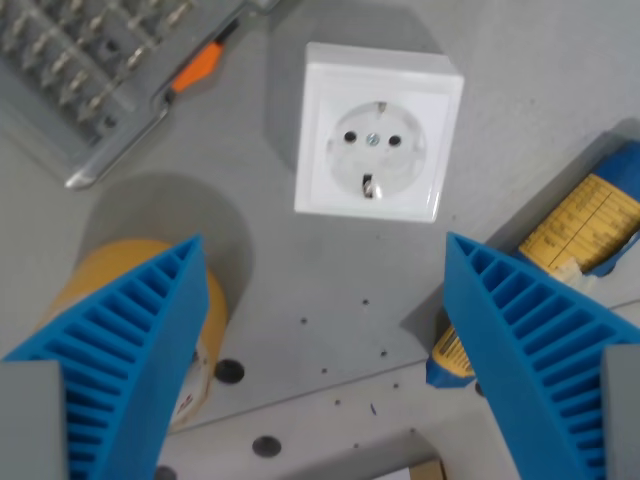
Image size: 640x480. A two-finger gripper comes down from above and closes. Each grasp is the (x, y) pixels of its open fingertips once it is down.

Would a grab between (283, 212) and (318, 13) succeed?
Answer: Yes

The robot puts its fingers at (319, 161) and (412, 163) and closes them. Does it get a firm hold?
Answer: No

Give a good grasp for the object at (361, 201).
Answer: [[275, 120], [463, 138]]

